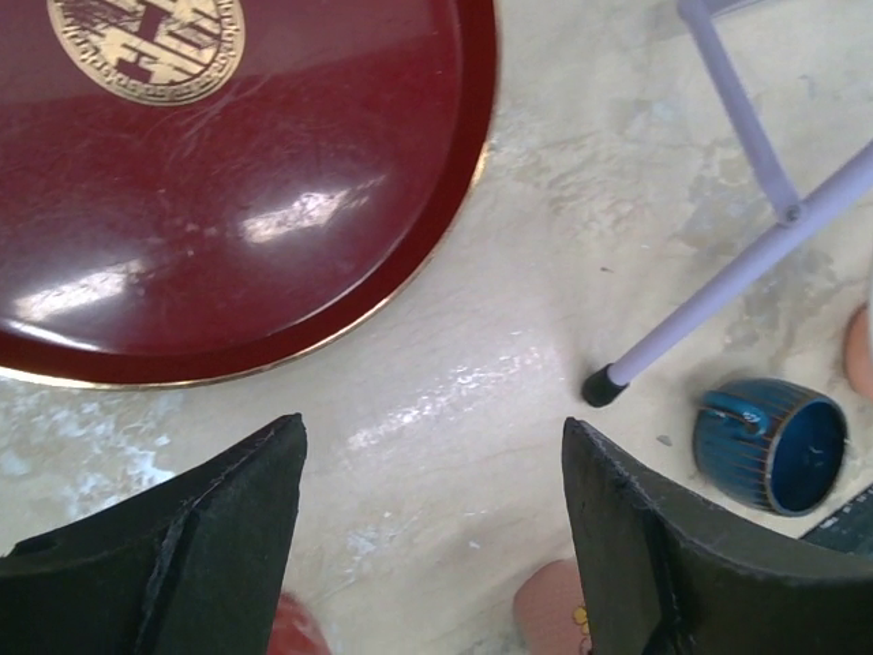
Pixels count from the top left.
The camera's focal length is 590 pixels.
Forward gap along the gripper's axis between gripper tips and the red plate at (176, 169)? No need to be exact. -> about 137 mm
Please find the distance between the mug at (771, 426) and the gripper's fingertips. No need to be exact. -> about 277 mm
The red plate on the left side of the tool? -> yes
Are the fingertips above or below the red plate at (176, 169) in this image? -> below
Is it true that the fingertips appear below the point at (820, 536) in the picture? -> no
